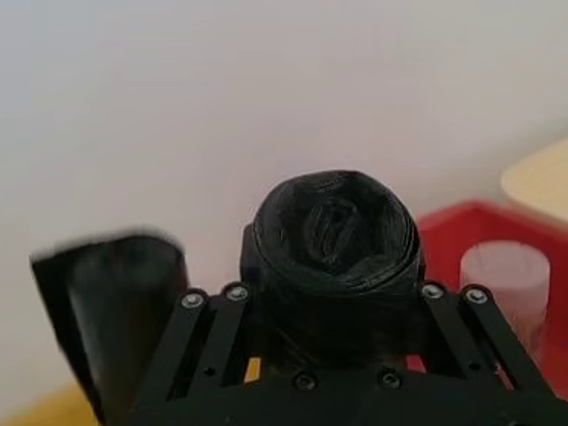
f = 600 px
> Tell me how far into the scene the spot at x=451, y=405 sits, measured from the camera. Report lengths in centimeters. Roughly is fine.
11 cm
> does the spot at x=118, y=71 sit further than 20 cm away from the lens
Yes
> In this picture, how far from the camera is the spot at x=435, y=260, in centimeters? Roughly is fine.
42 cm
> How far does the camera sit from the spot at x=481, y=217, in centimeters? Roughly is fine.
42 cm
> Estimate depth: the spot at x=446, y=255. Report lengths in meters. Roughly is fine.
0.42 m
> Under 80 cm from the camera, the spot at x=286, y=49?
Yes
